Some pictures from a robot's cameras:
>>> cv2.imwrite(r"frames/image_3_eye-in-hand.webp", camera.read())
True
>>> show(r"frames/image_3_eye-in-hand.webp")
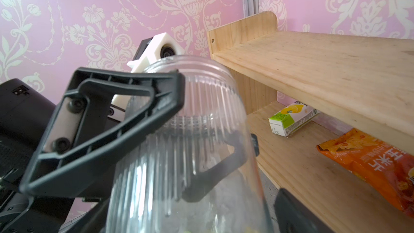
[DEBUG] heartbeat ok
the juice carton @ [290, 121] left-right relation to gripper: right
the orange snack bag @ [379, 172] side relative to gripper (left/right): right
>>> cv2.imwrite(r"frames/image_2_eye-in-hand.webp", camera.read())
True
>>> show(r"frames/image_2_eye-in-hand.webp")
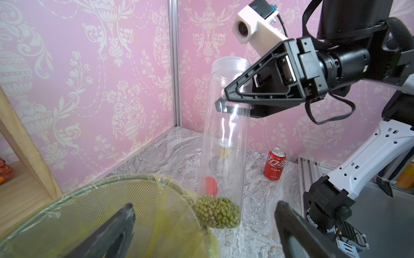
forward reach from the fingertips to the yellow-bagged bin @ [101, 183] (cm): 10.2
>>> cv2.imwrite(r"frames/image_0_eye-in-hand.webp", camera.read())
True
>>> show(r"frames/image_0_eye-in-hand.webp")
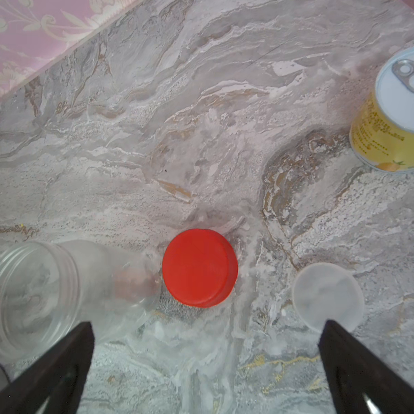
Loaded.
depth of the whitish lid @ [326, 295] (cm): 20.2
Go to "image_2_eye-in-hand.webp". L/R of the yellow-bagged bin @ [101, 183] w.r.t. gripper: left
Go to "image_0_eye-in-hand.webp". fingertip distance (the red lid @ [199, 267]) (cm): 11.6
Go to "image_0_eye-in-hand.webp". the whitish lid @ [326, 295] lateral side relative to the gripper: right
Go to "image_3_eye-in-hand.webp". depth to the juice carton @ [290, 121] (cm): 40.4
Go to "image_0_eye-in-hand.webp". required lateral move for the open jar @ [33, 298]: left
